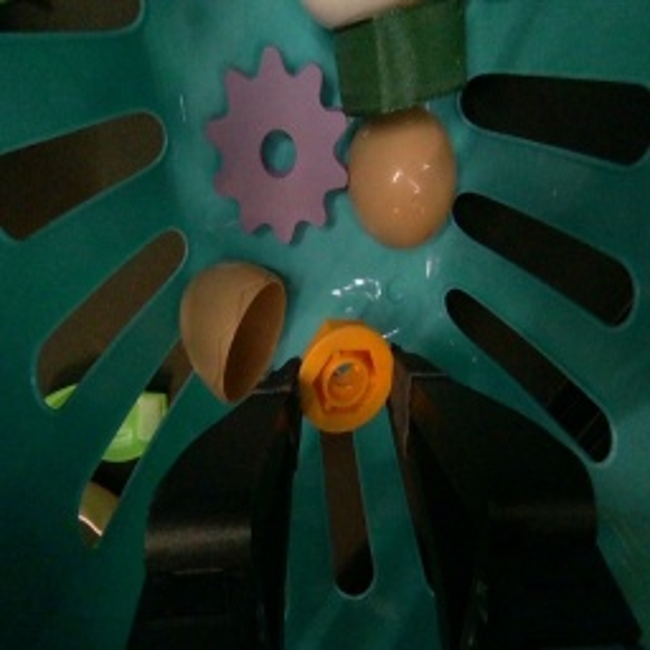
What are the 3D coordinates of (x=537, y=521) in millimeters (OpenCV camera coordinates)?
(38, 27, 71)

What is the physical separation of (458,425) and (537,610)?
0.104 feet

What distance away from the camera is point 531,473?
7.4 cm

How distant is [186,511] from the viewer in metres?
0.072

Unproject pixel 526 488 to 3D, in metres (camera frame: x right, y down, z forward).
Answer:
(0.036, 0.023, 0.072)

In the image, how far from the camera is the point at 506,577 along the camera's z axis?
69mm

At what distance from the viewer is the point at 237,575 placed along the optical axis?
0.071 metres

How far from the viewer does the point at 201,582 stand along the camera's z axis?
0.070 metres

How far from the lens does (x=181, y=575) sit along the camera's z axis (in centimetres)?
7.1

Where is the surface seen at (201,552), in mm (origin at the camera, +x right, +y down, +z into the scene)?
(-22, 31, 70)

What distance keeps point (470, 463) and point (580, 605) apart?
2.4cm

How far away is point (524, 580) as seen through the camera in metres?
0.068

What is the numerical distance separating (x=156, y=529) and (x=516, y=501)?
0.212 ft

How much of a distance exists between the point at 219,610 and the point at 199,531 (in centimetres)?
1.0

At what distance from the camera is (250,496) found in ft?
0.238

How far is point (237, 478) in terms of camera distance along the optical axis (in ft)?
0.253
